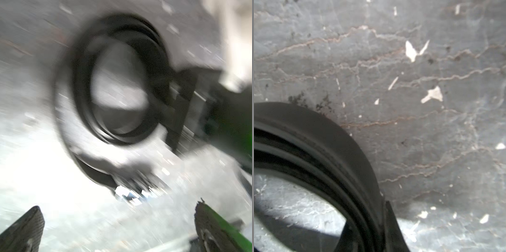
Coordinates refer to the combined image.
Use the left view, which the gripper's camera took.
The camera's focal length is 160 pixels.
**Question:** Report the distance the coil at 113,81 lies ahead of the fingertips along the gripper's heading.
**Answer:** approximately 13.6 centimeters

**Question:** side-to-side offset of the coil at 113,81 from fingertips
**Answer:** left: 0.7 centimeters

